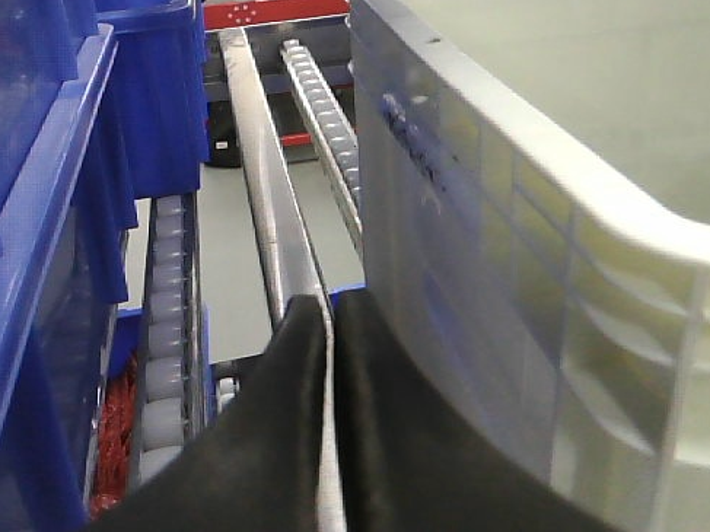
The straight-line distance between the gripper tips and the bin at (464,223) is 0.12 m.
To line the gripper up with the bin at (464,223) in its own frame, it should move 0.04 m to the right and 0.03 m down.
